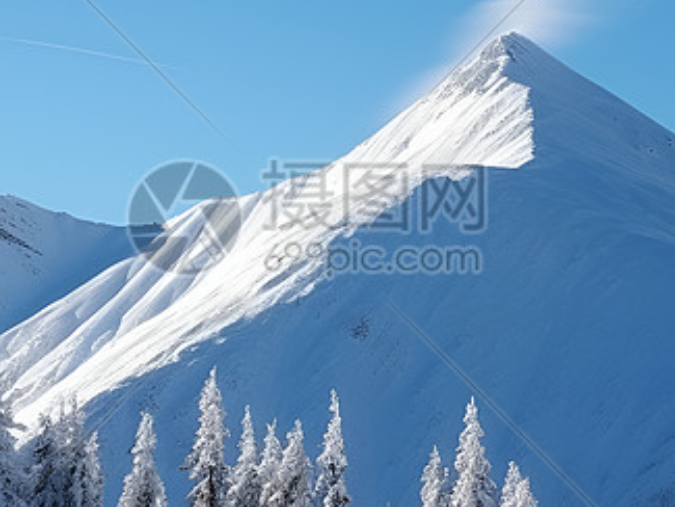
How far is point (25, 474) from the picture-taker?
1622 inches

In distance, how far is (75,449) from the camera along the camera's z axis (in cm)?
4335

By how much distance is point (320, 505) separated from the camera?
67.1m

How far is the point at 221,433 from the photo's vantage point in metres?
47.6
